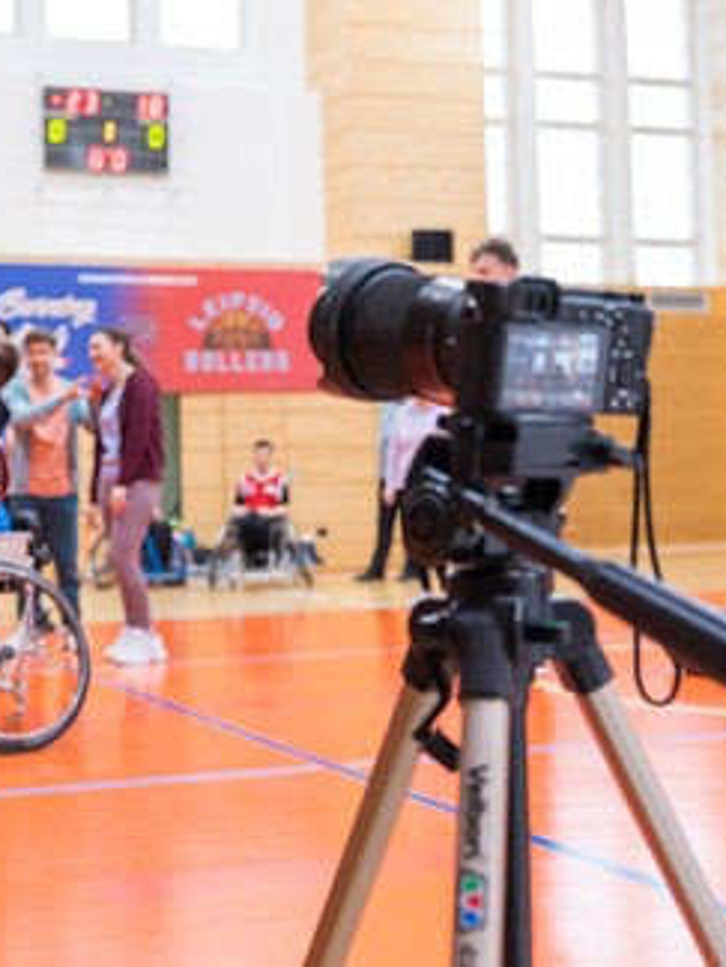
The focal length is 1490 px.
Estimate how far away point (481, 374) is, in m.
1.471
